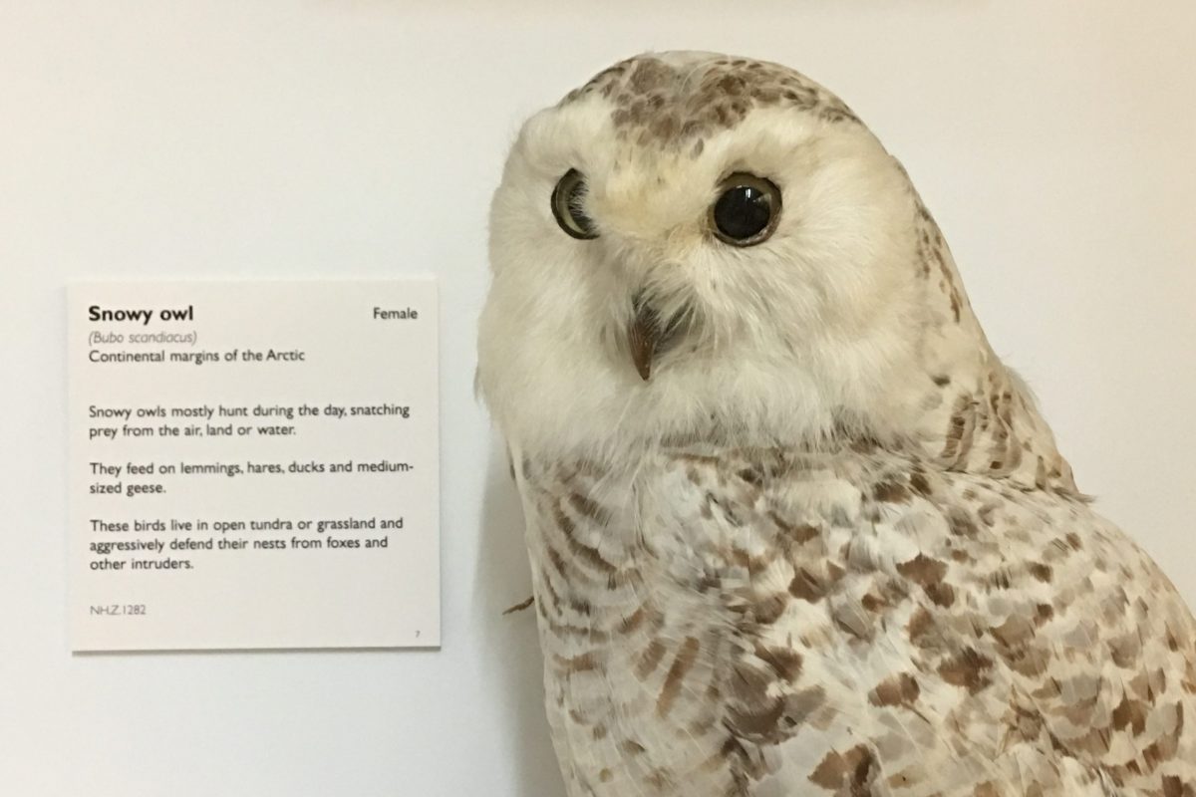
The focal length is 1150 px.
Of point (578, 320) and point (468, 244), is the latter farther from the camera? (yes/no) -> Yes.
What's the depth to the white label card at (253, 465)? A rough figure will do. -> Approx. 0.39 m.
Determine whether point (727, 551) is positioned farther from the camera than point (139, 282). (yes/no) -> No.
